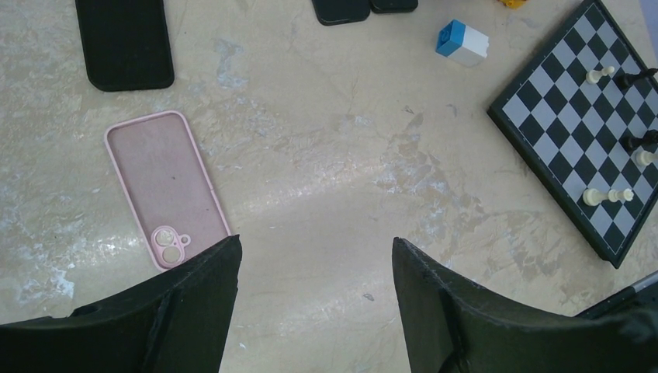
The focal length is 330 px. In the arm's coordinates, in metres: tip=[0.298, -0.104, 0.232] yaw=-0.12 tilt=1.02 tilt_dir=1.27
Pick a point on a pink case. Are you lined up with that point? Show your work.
Pink case: pixel (167, 186)
Where the gripper would land, going straight down: (265, 242)
Error right in the image ≈ -0.099 m
Error up in the image ≈ 0.055 m
Image right, in the arm's axes = (cos(yaw), sin(yaw)) = (cos(-0.12), sin(-0.12)) = (0.993, -0.120)
Image up, in the arm's axes = (-sin(yaw), cos(yaw)) = (0.120, 0.993)
Move = error right × image right + error up × image up = -0.099 × (0.993, -0.120) + 0.055 × (0.120, 0.993) = (-0.092, 0.066) m
Goal = tip + move = (0.298, -0.104) + (-0.092, 0.066) = (0.206, -0.038) m
Distance to move = √((-0.092)² + 0.066²) = 0.113 m
Lined up (within 0.02 m)? 0.113 ≥ 0.02, so no
